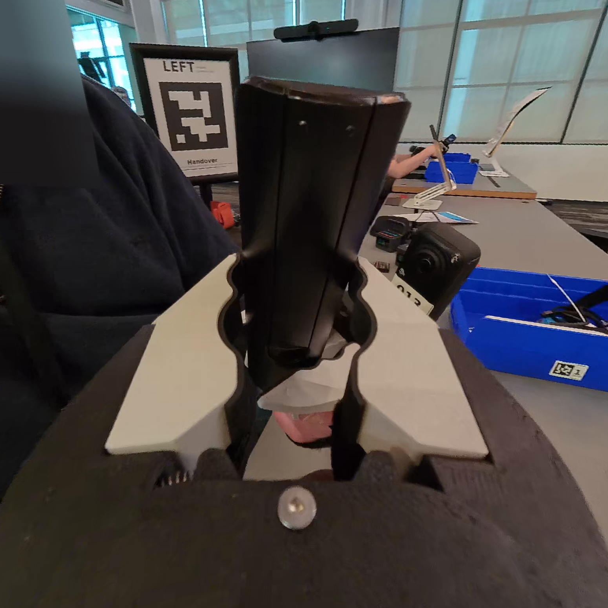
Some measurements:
[request] Pixel [13, 201] and pixel [312, 56]: which of them is farther from the lens? Answer in JSON.
[reply] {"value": "pixel [312, 56]"}
[request] Pixel [457, 5] and pixel [283, 110]: which of them is farther from the lens? Answer in JSON.
[reply] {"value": "pixel [457, 5]"}
[request] Pixel [286, 40] and pixel [167, 36]: which of them is farther from the lens? Answer in JSON.
[reply] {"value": "pixel [167, 36]"}
[request] Camera distance of pixel [600, 438]? (Unit: feet) Answer in JSON.
[reply] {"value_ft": 1.4}
[request] Give me the direct distance from pixel [312, 56] to pixel [457, 5]. (Unit: feet) Answer in JSON.
[reply] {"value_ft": 7.0}
[request] What is the distance between pixel [600, 438] and pixel [283, 110], measured point to point? (Unit: feet) Answer in JSON.
[reply] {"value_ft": 1.9}
[request] Let me check the distance from pixel [286, 40] to pixel [167, 36]. (Unit: feet) Answer in JSON.
[reply] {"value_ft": 8.8}
